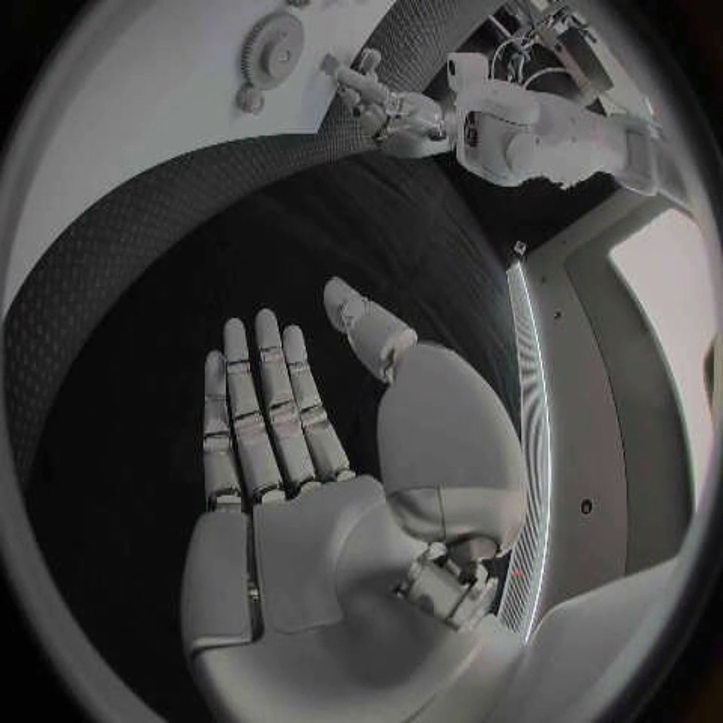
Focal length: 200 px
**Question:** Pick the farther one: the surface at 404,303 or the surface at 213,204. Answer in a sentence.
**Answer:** The surface at 404,303 is the more distant one.

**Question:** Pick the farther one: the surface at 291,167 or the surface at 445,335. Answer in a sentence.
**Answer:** The surface at 445,335 is the more distant one.

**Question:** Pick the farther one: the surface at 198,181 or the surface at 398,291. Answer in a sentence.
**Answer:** The surface at 398,291 is the more distant one.

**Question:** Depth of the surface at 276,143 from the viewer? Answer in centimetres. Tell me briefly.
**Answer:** About 18.9 centimeters from the camera.

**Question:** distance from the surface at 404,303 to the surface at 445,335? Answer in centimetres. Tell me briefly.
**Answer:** Around 27.6 centimeters.

